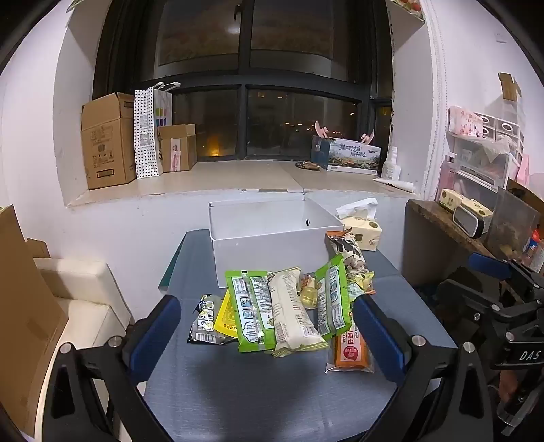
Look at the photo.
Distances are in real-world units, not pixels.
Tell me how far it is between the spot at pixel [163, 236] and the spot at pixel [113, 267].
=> 30.4 centimeters
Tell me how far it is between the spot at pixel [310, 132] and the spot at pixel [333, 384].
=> 117.3 centimeters
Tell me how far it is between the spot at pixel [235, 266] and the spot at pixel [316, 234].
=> 18.0 centimeters
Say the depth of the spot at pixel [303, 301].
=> 38.4 centimeters
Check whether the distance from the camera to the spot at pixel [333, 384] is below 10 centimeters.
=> nope
